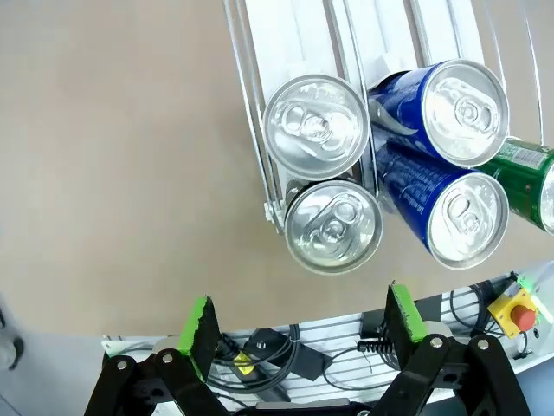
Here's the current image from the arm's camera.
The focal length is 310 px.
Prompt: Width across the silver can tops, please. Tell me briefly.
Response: About 5.2 centimeters.

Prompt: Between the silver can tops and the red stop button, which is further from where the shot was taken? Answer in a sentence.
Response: That would be the red stop button.

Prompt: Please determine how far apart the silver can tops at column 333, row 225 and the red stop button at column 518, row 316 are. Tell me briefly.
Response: Approximately 45.9 centimeters.

